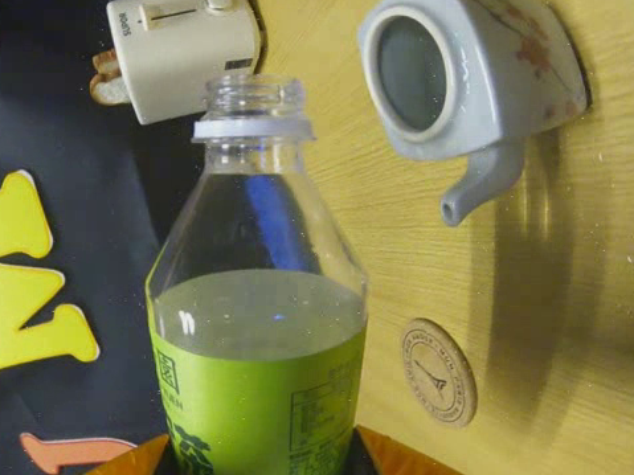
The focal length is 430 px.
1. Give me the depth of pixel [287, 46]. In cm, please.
37
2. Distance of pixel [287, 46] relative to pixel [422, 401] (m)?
0.38
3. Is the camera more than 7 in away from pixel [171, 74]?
yes
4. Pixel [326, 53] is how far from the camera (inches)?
12
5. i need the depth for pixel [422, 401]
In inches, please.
13
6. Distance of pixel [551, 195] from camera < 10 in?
yes
